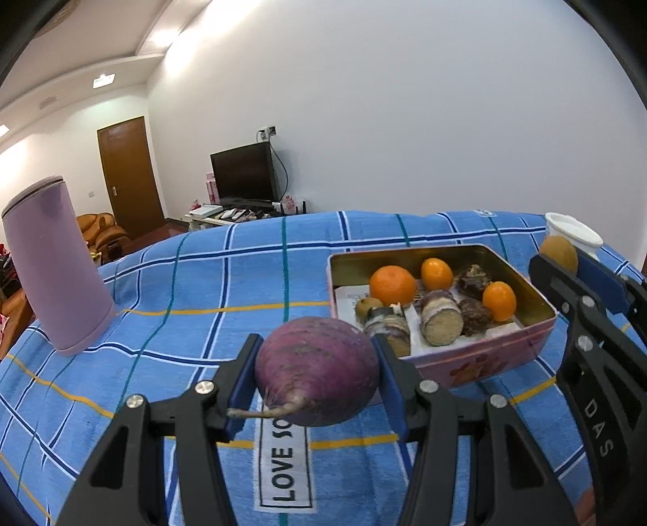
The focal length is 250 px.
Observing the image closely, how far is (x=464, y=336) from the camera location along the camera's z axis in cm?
19.7

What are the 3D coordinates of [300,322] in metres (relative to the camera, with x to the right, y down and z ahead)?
(-0.006, 0.017, 0.094)

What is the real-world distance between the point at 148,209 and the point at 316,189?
341.5 cm

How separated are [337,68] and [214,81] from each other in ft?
4.41

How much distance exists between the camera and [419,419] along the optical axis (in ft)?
0.20

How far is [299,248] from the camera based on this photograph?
30.5 cm

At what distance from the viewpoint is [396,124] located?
104.4cm

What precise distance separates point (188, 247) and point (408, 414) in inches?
13.37

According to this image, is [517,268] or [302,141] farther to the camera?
[302,141]

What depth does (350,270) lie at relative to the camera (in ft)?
0.90

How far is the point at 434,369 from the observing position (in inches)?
5.61

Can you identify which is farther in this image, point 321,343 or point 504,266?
point 504,266

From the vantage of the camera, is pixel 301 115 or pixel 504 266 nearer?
pixel 504 266

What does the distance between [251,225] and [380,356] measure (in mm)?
284

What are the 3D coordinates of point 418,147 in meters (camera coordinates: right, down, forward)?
(0.510, -0.646, 1.040)

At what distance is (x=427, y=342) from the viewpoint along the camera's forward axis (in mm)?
200

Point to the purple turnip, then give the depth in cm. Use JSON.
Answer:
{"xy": [317, 374], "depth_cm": 7.5}

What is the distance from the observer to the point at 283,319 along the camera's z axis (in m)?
0.25
